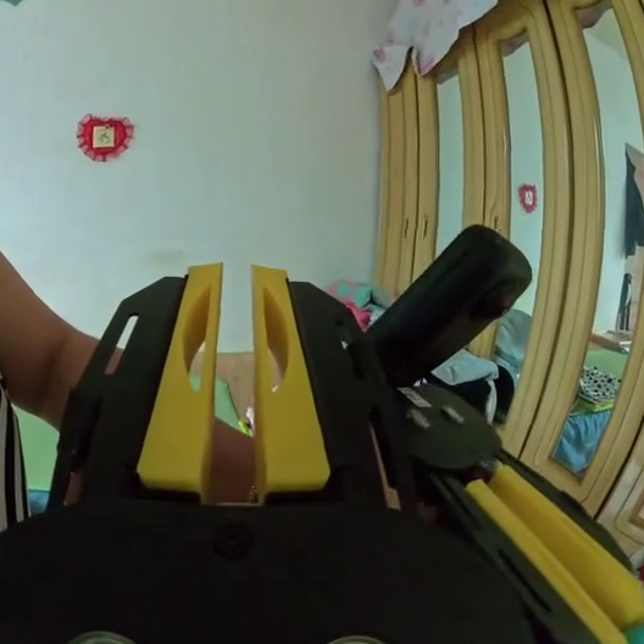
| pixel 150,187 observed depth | 5.4 feet. |
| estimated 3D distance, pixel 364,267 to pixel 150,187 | 4.9 feet. |
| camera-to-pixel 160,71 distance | 4.9 feet. |
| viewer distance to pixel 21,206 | 4.4 feet. |
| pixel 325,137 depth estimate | 6.6 feet. |
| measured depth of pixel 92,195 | 5.0 feet. |
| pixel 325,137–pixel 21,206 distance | 6.4 feet. |
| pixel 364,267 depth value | 7.7 feet. |
